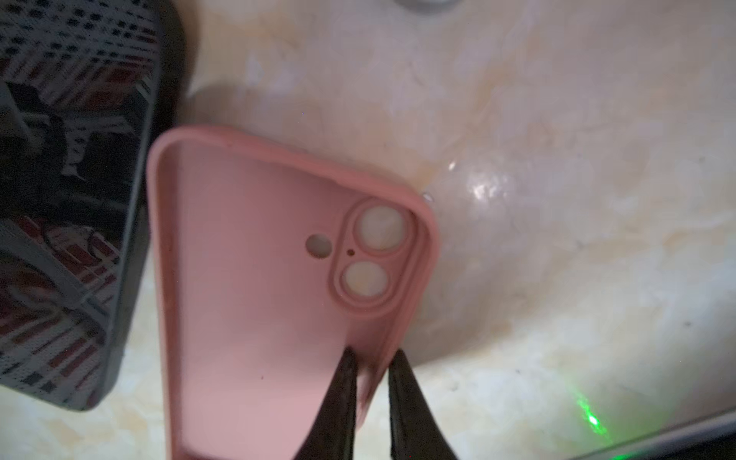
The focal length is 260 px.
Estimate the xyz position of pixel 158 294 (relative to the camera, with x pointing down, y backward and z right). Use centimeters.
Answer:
(2.1, -8.2, -6.8)

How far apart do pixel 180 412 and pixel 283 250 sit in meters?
0.091

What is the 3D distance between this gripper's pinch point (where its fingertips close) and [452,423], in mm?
46

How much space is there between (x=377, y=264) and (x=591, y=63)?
71mm

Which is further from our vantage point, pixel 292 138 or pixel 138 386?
pixel 138 386

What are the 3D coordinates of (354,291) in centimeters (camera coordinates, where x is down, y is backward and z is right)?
(2.1, -8.5, -0.6)

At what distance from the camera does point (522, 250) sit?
79mm

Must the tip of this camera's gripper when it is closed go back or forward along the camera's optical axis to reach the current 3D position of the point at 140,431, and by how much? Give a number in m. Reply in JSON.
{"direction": "forward", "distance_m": 0.023}

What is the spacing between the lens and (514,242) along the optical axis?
78 millimetres

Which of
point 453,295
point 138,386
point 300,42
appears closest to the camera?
point 300,42

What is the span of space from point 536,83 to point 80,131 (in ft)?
0.373

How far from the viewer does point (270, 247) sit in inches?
3.08

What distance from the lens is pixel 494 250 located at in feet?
0.260

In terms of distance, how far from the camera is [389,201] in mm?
73

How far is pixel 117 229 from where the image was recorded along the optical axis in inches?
2.89

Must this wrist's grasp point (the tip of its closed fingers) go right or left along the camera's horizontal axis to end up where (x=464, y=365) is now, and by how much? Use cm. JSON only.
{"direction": "right", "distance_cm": 3.5}

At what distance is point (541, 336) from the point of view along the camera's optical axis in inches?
3.55

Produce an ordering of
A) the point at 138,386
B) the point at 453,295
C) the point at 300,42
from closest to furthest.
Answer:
the point at 300,42, the point at 453,295, the point at 138,386

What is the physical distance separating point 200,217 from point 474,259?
83 millimetres

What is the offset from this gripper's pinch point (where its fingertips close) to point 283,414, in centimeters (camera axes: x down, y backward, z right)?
(2.4, -1.3, -3.6)

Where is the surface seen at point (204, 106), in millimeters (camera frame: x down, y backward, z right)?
(-29, -66, -43)

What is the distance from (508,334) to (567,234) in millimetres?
38

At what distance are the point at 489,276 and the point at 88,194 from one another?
0.118 m

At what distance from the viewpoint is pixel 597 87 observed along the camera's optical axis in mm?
62

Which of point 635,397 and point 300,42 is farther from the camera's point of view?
point 635,397

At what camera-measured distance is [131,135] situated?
65mm
